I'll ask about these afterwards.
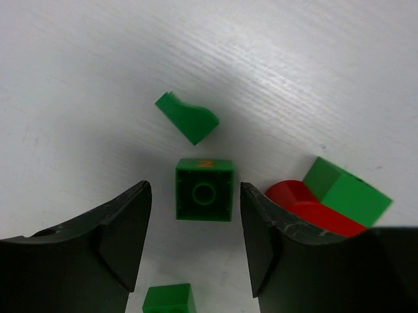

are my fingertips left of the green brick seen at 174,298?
No.
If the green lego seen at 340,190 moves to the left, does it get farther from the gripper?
No.
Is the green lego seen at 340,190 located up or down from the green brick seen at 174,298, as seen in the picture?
up
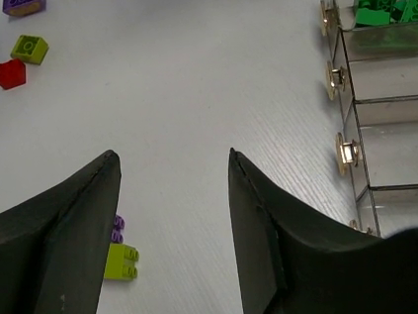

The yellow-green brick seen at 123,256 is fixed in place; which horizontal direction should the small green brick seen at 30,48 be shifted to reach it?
right
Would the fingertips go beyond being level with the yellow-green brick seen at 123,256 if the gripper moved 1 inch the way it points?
No.
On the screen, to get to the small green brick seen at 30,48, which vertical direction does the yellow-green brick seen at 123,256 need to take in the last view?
up
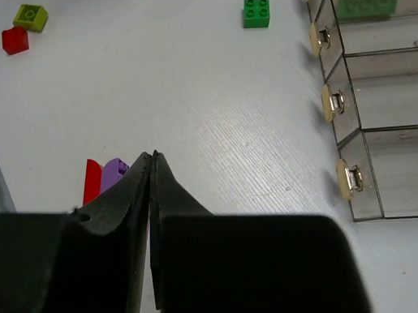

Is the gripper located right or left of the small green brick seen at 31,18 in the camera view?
right
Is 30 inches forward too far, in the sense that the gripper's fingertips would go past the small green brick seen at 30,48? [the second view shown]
Yes.
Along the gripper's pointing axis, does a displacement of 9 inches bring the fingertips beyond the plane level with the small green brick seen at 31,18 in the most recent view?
No.
